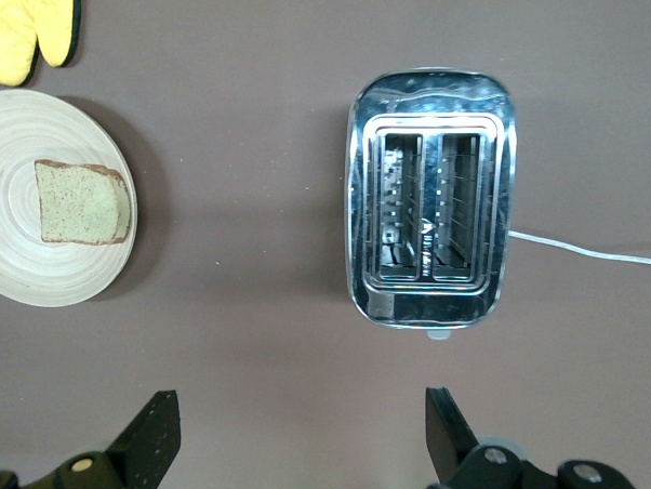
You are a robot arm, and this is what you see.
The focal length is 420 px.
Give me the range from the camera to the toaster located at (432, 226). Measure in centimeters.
Approximately 39.7 cm

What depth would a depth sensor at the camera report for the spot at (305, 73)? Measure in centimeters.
Approximately 55.0 cm

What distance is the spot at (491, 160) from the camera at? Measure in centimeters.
Approximately 38.0 cm

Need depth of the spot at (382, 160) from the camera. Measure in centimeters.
Approximately 39.0 cm

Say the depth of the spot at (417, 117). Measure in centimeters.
Approximately 37.4 cm

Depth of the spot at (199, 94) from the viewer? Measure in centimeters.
Approximately 56.9 cm

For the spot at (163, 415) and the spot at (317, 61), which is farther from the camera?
The spot at (317, 61)

